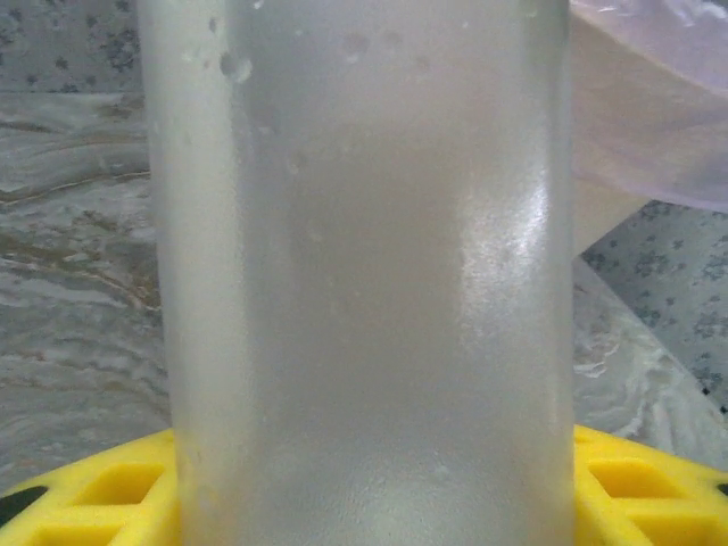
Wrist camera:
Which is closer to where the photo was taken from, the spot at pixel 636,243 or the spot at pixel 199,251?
spot at pixel 199,251

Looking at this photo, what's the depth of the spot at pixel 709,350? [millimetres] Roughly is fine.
635

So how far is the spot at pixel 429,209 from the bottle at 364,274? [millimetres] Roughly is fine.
12

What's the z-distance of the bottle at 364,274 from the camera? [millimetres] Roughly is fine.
58

